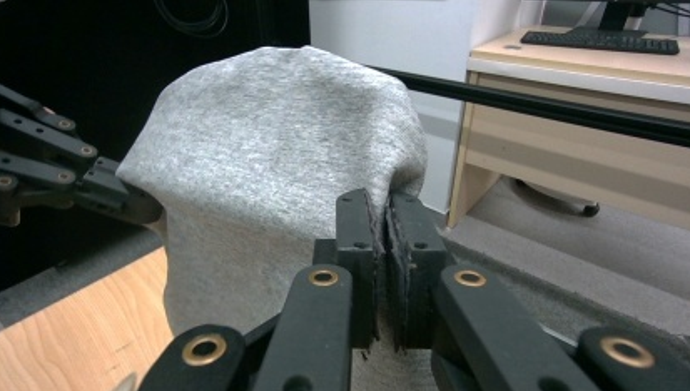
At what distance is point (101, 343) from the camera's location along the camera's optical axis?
453mm

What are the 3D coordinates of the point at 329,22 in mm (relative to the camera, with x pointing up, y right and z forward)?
(720, -62, 1510)

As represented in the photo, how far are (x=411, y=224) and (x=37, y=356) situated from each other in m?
0.560

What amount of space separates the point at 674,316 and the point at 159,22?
1.985m

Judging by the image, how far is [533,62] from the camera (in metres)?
1.077

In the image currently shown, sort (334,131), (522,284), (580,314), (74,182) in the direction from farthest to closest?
(522,284) → (580,314) → (74,182) → (334,131)

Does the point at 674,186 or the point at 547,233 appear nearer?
the point at 674,186

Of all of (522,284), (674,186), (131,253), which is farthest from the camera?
(131,253)

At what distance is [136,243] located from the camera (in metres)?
1.497

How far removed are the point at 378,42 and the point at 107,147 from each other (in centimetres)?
107.3

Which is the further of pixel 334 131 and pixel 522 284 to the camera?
pixel 522 284

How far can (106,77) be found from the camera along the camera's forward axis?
4.017ft

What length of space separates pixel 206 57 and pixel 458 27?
0.969 metres

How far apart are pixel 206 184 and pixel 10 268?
1.554 metres

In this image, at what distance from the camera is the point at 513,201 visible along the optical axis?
5.630 ft

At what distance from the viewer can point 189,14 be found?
1.346m

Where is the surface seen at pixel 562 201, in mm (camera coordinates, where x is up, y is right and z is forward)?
(-28, 1022, 1699)

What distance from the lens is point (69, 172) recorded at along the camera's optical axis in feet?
0.605

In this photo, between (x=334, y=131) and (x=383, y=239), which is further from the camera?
(x=334, y=131)

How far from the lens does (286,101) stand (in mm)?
152

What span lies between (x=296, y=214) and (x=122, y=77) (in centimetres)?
143.4

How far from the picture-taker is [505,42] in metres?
1.264

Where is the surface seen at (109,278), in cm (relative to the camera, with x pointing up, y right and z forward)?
(-12.6, -35.9, 55.0)
